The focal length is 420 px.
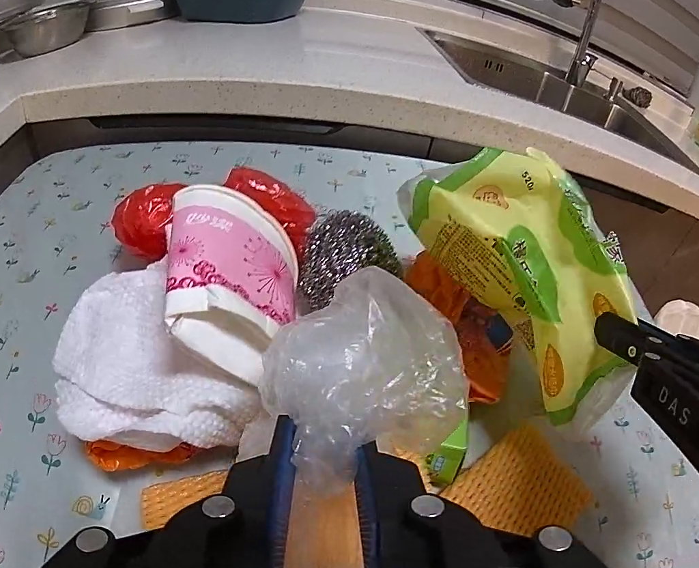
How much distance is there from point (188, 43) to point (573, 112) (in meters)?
0.840

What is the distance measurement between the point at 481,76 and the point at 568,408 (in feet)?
2.831

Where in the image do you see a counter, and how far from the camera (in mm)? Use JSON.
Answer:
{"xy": [253, 79], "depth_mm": 393}

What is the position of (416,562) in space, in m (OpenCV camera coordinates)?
(0.013, 0.048, 0.061)

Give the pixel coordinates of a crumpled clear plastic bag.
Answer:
[369, 352]

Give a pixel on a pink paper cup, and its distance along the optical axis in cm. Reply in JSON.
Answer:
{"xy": [226, 263], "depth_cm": 16.7}

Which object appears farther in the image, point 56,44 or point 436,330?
point 56,44

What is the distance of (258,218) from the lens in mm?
207

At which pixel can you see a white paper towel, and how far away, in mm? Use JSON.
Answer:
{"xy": [130, 366], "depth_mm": 164}

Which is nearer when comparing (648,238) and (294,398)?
(294,398)

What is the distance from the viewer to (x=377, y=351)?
0.125m

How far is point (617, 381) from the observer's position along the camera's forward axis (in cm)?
17.8

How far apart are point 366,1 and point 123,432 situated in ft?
3.115

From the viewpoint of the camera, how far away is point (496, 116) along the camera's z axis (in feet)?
1.402

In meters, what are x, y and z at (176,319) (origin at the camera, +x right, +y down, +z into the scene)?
(-0.062, 0.012, 0.143)

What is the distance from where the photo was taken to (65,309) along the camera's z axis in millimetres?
244

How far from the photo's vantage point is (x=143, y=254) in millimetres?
251

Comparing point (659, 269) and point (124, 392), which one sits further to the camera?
point (659, 269)

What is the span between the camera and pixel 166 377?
160mm

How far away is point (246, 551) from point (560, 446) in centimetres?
23.0

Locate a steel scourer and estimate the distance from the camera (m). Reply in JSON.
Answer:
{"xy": [349, 257], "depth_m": 0.230}

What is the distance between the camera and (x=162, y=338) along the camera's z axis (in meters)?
0.178
